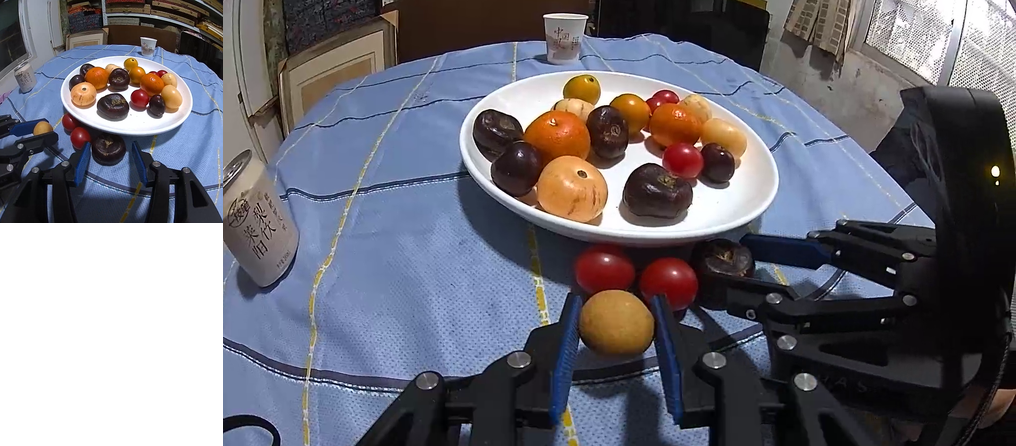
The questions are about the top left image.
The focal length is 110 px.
The plate @ [145, 127] appears at a camera distance of 14.3 cm.
The depth at the chestnut @ [108, 149] is 11.5 cm.
The image puts the surface at [45, 49] at a depth of 103.3 cm.
The surface at [36, 157] sits 12.3 cm from the camera.
The depth of the surface at [92, 133] minus the depth of the surface at [116, 170] comes out to 3.1 cm.
The surface at [58, 170] sits 6.4 cm from the camera.
The distance from the camera to the surface at [162, 144] is 13.4 cm.
